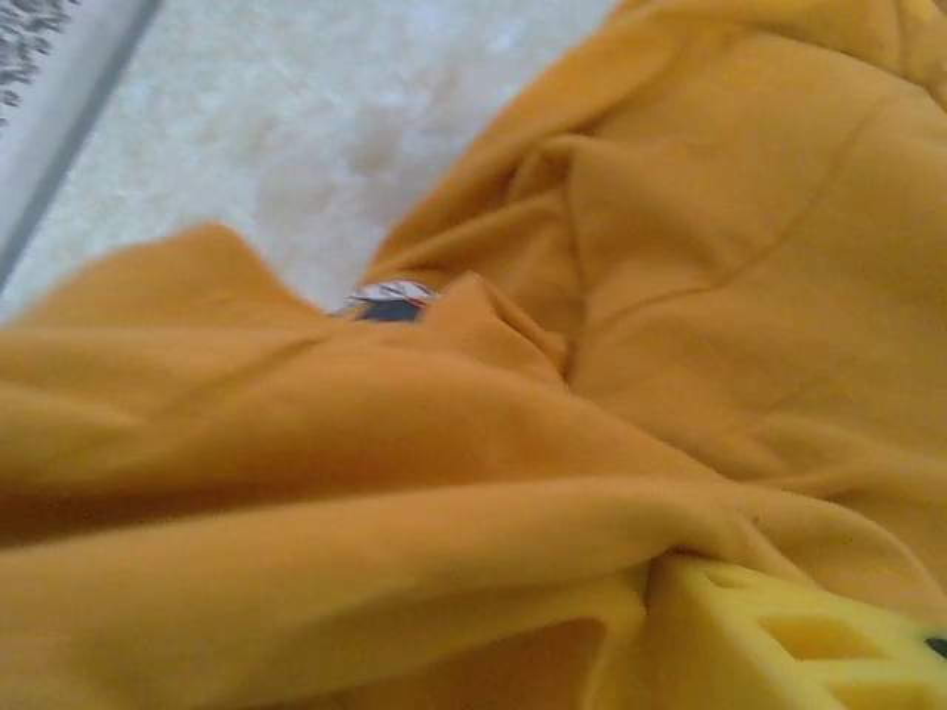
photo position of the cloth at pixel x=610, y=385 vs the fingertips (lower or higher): higher
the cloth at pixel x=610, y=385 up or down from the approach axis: down
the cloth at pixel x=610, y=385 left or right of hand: right
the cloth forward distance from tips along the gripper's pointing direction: 107 mm
